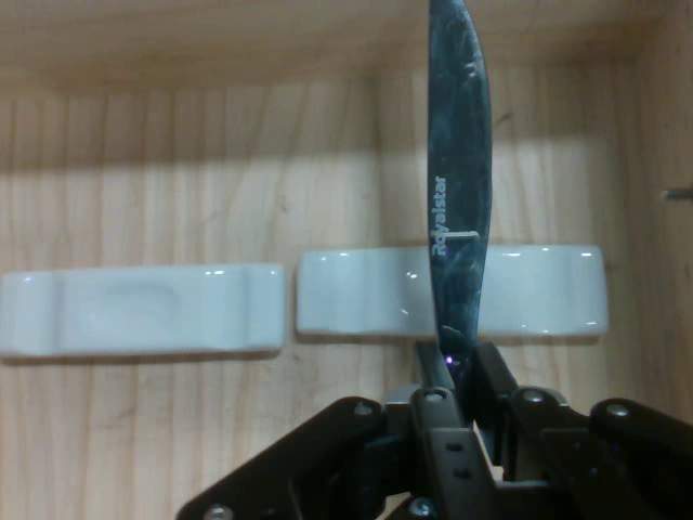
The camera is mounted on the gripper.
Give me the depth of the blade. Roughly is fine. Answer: The range from the camera to the blade is 18 centimeters.
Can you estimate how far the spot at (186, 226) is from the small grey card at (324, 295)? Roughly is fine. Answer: I can't see the small grey card here.
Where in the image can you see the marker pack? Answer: I can't spot any marker pack.
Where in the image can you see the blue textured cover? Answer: This photo doesn't show any blue textured cover.
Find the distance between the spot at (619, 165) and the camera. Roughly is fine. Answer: The scene depth at the spot at (619, 165) is 26 centimeters.
